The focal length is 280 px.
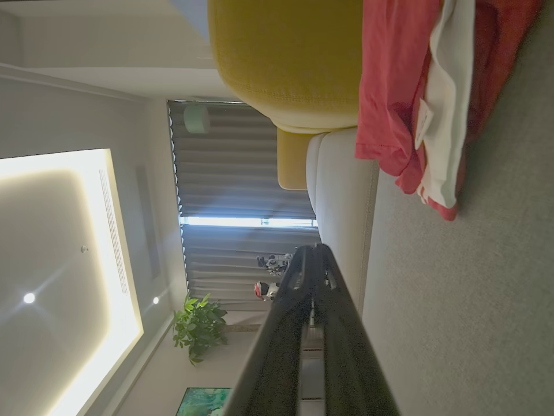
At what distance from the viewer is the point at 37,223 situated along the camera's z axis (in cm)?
230.8

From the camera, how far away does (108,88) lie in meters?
2.873

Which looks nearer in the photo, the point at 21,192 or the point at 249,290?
the point at 21,192

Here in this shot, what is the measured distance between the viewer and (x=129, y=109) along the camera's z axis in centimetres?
331.6

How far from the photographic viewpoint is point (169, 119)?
368.5cm

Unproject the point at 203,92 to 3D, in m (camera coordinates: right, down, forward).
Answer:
(-0.695, -1.101, 2.913)

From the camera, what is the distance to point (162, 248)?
3.975 metres

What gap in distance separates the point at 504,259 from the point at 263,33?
494 mm

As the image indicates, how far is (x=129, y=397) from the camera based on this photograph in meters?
2.901

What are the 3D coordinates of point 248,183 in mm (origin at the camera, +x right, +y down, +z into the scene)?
(-373, -324, 3924)

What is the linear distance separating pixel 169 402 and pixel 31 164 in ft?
7.977

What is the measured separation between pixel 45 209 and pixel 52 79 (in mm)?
976

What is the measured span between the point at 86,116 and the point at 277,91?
111.88 inches

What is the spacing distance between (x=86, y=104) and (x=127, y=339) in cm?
242.0

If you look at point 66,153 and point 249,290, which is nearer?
point 66,153

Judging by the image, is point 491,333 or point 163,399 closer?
point 491,333

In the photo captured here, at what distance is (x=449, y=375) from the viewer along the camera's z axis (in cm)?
20.6

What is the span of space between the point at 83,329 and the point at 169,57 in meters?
2.499

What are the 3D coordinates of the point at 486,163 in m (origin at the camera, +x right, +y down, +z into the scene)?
(0.138, -0.030, 0.175)

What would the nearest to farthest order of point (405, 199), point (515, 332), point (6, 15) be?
point (515, 332)
point (405, 199)
point (6, 15)

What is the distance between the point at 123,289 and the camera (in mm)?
3215

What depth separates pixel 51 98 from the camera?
93.90 inches

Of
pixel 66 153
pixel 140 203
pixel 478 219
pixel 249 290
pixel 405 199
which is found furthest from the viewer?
pixel 249 290
